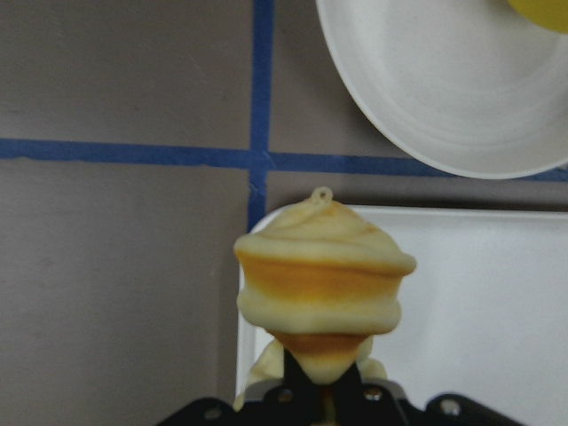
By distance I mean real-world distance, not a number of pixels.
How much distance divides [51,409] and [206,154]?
0.183 meters

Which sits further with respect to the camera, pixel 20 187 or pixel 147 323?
pixel 147 323

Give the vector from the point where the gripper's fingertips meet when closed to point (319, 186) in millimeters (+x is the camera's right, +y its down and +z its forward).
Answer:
(7, -72, 68)

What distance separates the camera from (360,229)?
0.131 metres

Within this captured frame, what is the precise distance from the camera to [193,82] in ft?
0.666

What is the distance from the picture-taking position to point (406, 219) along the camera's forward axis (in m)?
0.239

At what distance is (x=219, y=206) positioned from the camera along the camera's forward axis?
22.4cm

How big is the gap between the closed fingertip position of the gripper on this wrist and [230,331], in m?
0.100

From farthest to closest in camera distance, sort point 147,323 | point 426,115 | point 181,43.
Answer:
point 147,323, point 426,115, point 181,43

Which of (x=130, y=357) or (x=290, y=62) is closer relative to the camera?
(x=290, y=62)

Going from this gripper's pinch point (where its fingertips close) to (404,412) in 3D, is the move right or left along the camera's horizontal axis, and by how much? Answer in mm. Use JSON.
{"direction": "right", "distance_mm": 19}

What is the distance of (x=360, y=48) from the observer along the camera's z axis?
0.656 ft

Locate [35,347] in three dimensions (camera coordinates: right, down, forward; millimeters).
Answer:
(-143, 77, 234)

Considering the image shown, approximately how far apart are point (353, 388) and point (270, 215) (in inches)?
4.68

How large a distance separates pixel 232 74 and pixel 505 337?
241 millimetres

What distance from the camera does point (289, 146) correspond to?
219 millimetres

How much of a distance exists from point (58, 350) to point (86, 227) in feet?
0.256

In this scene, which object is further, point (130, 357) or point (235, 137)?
point (130, 357)

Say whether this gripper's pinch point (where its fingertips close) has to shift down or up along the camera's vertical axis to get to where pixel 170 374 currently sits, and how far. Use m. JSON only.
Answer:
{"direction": "down", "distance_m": 0.041}

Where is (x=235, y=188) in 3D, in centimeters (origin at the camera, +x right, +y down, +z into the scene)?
(-2.7, -1.3, 22.2)

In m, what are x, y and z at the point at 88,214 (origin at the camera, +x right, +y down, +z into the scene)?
(-0.103, 0.001, 0.215)

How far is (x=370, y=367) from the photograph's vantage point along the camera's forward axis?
0.134m

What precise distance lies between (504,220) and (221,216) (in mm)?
168

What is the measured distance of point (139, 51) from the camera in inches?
7.68

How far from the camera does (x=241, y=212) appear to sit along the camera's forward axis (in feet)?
0.744

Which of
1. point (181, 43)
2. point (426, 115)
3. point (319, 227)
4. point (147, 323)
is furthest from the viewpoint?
point (147, 323)

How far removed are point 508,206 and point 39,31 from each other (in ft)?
0.873
